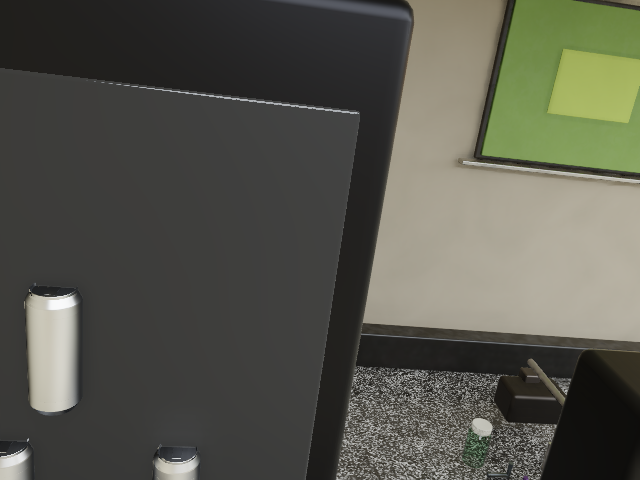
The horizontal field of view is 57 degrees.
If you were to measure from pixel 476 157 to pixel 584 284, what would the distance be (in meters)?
0.884

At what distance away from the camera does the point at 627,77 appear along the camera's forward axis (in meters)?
2.450

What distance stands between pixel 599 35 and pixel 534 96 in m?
0.340

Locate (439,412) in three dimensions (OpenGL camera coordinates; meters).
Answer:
(0.453, -0.654, -2.235)

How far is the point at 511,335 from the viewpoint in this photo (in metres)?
2.569

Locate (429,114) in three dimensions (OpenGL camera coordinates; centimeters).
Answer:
(46.1, 52.8, -247.8)

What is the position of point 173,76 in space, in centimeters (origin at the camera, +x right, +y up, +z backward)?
(-17.4, 19.4, -70.1)

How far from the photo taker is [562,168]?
8.605ft

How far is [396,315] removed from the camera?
279.7cm

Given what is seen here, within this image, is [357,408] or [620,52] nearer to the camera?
[357,408]

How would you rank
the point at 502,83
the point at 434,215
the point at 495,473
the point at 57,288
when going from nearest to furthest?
the point at 57,288, the point at 495,473, the point at 502,83, the point at 434,215

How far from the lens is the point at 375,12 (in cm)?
70.0

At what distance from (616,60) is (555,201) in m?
0.635

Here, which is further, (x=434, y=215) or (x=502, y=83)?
(x=434, y=215)

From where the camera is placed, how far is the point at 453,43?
2387mm

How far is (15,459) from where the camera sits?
0.824m

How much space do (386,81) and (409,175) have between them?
1.862 m

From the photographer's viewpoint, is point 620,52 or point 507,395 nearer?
point 507,395

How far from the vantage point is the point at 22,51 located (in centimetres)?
67.5

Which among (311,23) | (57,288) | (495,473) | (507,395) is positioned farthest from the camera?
(507,395)

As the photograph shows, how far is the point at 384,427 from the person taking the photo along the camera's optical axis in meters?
2.105

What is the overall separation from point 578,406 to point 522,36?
154.6 centimetres

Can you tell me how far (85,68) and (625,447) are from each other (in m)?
1.247
